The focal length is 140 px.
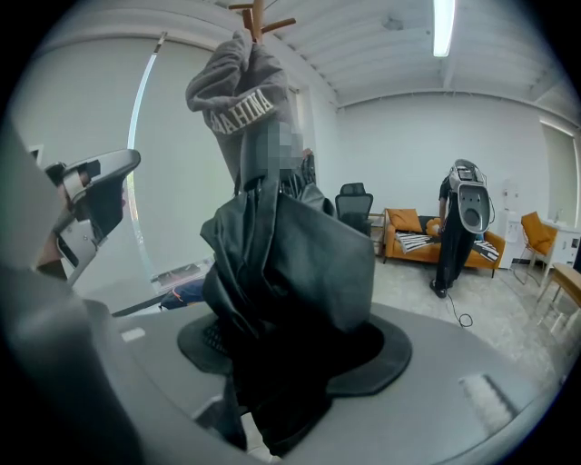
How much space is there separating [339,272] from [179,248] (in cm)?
115.8

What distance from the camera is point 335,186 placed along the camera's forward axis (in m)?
2.079

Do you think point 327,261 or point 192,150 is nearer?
point 327,261

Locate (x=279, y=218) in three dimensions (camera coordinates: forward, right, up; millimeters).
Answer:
(70, -7, 6)

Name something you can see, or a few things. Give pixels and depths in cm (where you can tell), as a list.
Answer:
- free peg (280, 24)
- folded umbrella (291, 264): 6.3 cm

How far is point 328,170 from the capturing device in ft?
6.109

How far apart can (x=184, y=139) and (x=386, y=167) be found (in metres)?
2.618

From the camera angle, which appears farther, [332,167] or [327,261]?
[332,167]

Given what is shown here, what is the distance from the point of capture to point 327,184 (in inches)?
73.45

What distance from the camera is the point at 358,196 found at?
1686 mm

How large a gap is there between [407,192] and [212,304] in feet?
8.593

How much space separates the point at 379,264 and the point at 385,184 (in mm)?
1306

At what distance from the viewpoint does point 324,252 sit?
2.54 inches

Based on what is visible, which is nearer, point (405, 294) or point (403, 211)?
point (405, 294)

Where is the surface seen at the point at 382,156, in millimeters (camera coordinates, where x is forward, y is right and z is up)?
(1859, 1490, 1209)

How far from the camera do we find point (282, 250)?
0.215 ft

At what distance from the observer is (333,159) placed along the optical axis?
198.8 centimetres

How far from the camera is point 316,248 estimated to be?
2.56 inches
